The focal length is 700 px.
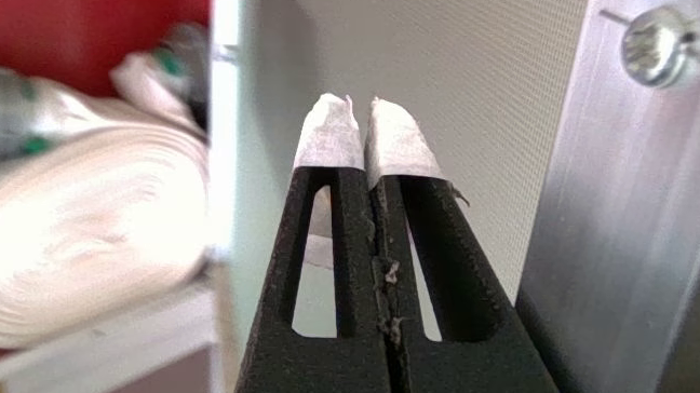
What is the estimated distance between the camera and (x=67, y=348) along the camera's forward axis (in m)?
0.665

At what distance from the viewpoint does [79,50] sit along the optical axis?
2.321ft

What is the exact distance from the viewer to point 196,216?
2.427 ft

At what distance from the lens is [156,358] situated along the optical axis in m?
0.755

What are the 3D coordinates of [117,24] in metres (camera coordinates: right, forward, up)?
(-0.251, 0.726, 0.186)

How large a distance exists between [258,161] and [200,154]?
67 millimetres

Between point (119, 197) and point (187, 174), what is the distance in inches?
2.87

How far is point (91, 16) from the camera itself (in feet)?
2.305

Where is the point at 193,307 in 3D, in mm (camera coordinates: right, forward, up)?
(-171, 761, -119)

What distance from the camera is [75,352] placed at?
2.206 ft

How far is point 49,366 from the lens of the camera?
65.7cm

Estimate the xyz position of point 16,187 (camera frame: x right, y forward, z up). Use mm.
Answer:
(-299, 607, 8)

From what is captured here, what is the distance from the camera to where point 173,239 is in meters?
0.737

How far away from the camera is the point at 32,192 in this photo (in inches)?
24.39
